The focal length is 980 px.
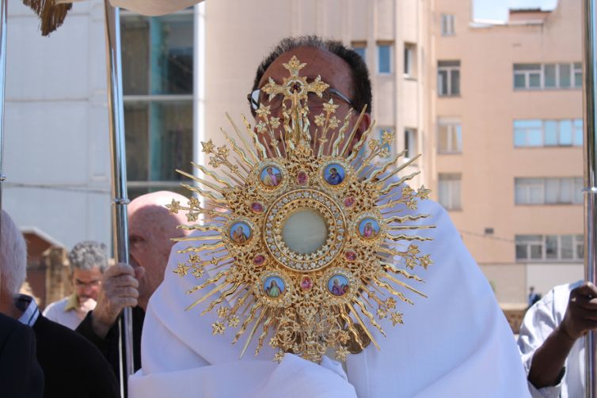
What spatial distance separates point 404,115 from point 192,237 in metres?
18.6

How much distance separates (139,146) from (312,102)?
49.6 feet

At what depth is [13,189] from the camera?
57.8 feet

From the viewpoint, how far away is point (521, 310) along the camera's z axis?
58.6 ft

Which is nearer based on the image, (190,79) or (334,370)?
(334,370)

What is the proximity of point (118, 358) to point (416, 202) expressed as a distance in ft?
5.02

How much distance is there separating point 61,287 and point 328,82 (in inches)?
472

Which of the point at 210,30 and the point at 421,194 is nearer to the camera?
the point at 421,194

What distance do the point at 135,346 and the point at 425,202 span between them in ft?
5.33

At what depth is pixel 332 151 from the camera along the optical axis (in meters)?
2.12

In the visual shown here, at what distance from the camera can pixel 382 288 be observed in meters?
2.21

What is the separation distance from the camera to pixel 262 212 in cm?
207

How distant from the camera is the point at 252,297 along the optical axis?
2.15 meters

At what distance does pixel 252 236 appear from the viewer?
6.81ft

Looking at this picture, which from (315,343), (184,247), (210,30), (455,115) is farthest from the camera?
(455,115)

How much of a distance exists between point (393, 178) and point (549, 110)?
86.7 ft

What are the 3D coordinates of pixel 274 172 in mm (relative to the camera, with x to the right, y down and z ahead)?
(-51, -55, 2074)

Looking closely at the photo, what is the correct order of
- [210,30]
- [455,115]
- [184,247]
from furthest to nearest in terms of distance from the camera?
1. [455,115]
2. [210,30]
3. [184,247]

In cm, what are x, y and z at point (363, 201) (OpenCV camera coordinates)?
(14, 1, 208)

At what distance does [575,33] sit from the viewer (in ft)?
86.4

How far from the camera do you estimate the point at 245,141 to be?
85.1 inches

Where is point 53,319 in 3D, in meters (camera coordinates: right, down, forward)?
(-1.29, 0.63, 5.14)
